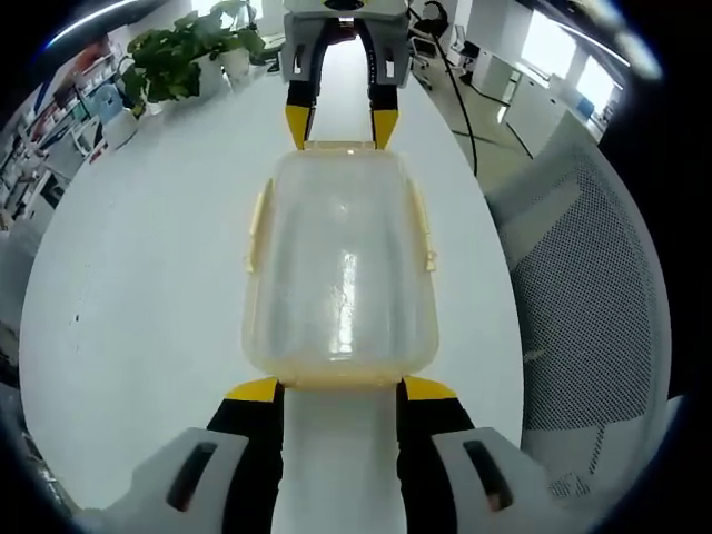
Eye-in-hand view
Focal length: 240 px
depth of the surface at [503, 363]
About 7.0 in
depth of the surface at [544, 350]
About 7.3 in
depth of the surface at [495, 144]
About 65.2 in
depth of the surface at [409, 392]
About 3.6 in
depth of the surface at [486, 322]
About 7.7 in
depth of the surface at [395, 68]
About 5.1 in
